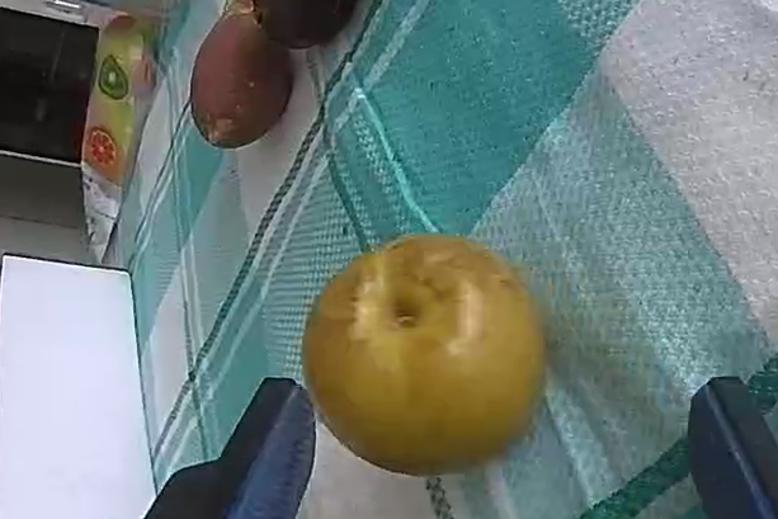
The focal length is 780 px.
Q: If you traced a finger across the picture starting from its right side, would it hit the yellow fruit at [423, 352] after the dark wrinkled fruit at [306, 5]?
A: no
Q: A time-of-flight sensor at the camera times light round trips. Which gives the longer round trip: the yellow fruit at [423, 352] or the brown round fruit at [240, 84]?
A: the brown round fruit
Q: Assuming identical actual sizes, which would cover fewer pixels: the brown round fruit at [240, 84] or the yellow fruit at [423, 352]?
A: the brown round fruit
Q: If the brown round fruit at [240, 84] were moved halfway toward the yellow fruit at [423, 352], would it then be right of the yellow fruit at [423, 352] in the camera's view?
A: no
